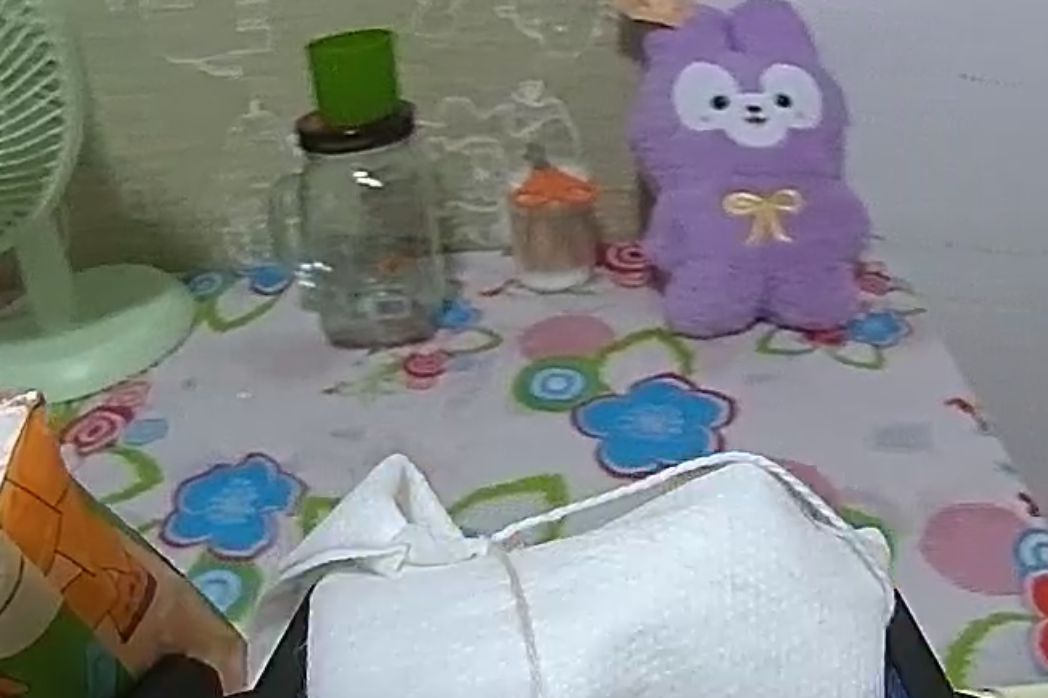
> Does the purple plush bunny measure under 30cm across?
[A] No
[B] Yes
[B]
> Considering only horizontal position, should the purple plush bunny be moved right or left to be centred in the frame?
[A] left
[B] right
[A]
